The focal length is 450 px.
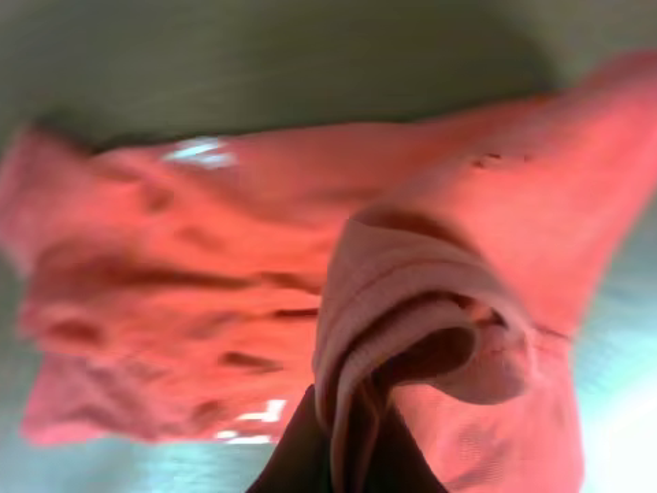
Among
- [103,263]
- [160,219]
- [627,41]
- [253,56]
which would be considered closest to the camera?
[627,41]

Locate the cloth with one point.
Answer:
(459, 344)

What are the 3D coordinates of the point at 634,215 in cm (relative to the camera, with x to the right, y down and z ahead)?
(18.1, -1.8, 25.4)

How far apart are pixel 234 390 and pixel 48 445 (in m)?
0.21

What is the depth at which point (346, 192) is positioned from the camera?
30.2 centimetres

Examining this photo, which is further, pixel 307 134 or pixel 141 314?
pixel 141 314

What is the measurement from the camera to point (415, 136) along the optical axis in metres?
0.28

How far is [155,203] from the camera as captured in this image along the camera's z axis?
0.34 meters

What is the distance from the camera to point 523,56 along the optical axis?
0.850 feet

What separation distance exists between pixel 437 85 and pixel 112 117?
0.25 metres

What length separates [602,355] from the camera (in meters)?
0.27

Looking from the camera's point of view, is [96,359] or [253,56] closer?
[253,56]

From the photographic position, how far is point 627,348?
26.5 centimetres

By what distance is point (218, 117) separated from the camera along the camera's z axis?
32.2 cm

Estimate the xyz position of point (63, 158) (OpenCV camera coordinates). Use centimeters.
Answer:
(-21.6, -7.2, 36.8)

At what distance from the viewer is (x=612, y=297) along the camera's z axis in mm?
264

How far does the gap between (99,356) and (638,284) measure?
404 millimetres

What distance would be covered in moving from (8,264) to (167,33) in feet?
0.82
